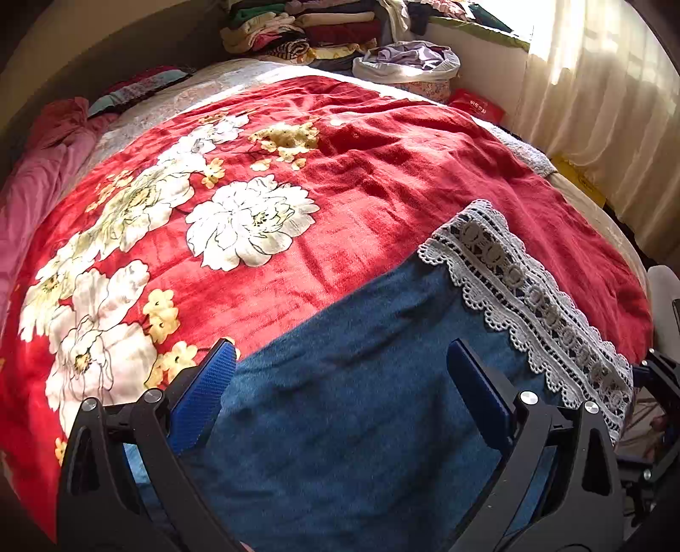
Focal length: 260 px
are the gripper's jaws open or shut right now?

the jaws are open, with a wide gap between them.

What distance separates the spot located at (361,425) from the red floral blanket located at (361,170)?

around 7.9 inches

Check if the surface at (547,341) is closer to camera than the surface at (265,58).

yes

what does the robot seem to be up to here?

it looks like it's handling or folding a blue piece of fabric with lace trim on a bed.

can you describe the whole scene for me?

a bed with a red cover printed with big white flowers fills most of the view, and a blue cloth with white lace trim lies on it in front of two gripper jaws. stacks of folded fabric and a full white bag or basket sit at the far side. sunlight comes in near a pale curtain on the right.

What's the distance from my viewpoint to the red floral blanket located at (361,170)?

around 8.8 inches

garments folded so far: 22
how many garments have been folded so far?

22 garments

